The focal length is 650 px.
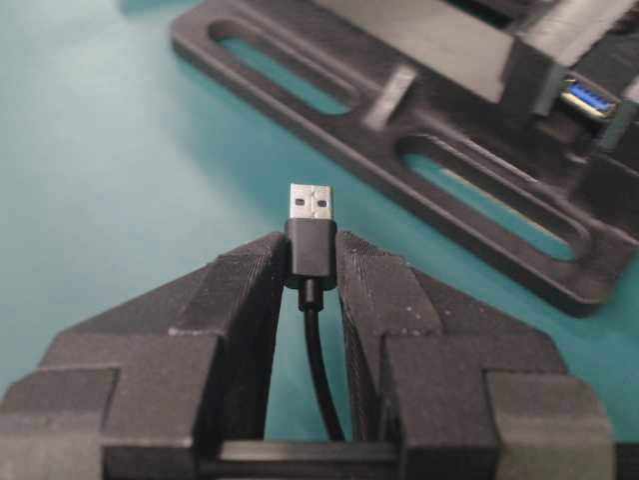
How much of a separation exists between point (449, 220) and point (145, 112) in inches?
4.81

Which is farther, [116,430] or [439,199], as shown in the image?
[439,199]

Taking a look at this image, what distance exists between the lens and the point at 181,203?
0.221m

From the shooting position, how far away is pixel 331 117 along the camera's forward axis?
237 millimetres

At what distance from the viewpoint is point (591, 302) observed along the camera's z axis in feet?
0.640

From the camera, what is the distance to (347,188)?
229 mm

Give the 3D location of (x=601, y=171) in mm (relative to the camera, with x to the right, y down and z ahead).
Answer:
(90, -24, 203)

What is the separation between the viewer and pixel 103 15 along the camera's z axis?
0.286 meters

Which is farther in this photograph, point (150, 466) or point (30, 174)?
point (30, 174)

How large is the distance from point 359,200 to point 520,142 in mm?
57

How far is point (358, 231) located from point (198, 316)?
0.129 m

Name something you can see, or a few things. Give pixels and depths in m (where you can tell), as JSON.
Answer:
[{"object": "fixed female connector", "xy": [589, 98], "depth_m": 0.190}, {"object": "USB cable", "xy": [312, 251]}]

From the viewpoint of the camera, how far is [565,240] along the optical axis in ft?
0.722

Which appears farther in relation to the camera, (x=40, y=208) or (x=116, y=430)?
(x=40, y=208)

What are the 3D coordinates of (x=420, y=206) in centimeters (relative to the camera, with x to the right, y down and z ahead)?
(3.5, -1.4, 21.8)

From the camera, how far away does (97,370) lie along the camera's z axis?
0.078 meters

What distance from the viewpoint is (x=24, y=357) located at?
181 mm

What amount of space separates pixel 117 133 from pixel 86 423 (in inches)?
7.43
